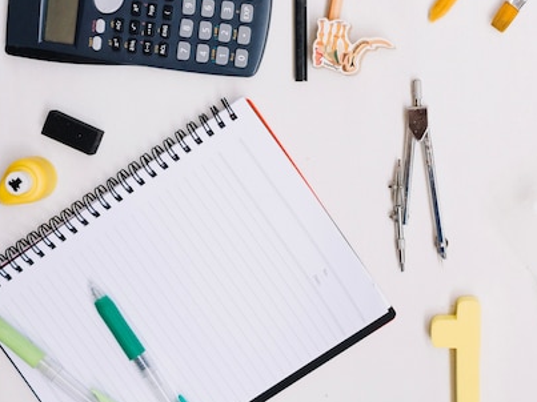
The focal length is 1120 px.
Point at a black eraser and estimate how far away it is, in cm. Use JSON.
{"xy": [72, 132], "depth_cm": 68.9}
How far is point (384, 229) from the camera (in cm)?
69.3
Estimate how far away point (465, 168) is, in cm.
68.9
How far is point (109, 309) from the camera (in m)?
0.70
